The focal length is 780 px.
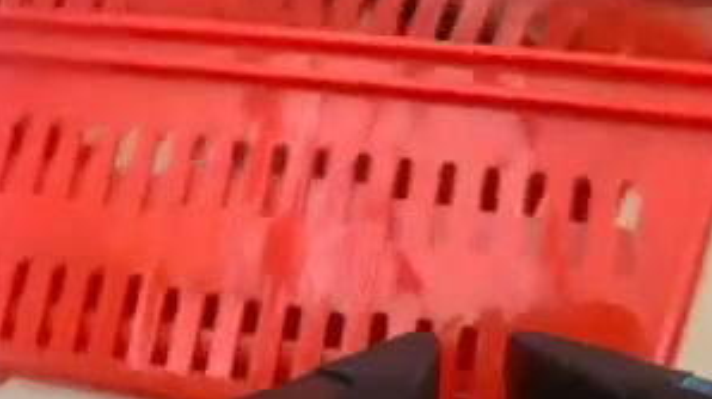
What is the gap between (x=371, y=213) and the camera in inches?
5.33

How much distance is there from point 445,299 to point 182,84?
62mm

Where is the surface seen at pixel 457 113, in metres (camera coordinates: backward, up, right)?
(-0.133, 0.015, 0.018)

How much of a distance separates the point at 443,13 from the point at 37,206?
0.084 metres

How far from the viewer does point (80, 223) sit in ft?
0.481

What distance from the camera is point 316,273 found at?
0.137 meters

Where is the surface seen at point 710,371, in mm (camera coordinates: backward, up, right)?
(-351, -81, 168)

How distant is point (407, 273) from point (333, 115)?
3.1 cm

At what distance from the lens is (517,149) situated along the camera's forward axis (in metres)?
0.130

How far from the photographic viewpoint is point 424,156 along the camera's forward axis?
0.134m

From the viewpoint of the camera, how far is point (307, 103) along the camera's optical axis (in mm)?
139

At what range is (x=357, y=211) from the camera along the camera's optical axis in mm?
136

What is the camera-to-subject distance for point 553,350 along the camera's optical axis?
0.276ft

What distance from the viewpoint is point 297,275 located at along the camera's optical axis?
13.7cm

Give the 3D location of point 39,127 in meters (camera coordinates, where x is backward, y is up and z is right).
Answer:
(-0.150, 0.013, -0.059)

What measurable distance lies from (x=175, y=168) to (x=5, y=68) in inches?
1.56
